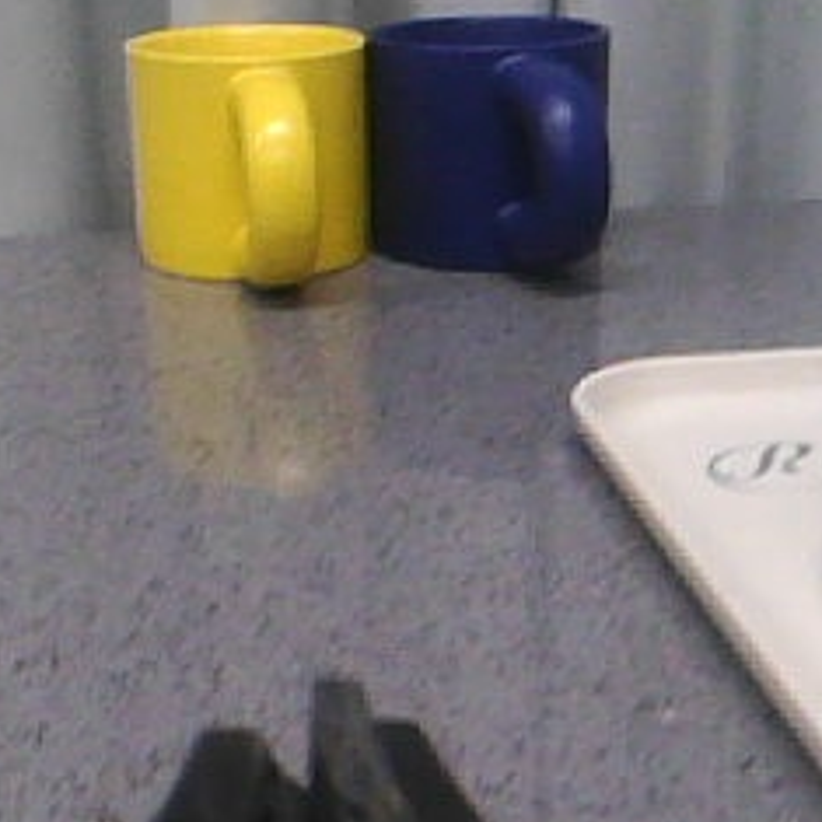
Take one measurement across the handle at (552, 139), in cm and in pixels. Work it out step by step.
True size ≈ 6.7 cm
Edge pixels: (551, 60), (555, 263)
Size in pixels = √((555 - 551)² + (263 - 60)²) = 203 px
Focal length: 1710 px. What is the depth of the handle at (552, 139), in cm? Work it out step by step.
Depth = focal length · true size / size in pixels = 1710 · 6.7 / 203 = 56.4 cm
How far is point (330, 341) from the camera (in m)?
0.544
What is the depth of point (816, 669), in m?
0.330
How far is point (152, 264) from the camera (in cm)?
63.7
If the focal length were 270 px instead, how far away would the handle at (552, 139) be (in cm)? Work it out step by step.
Depth = focal length · true size / size in pixels = 270 · 6.7 / 203 = 8.9 cm
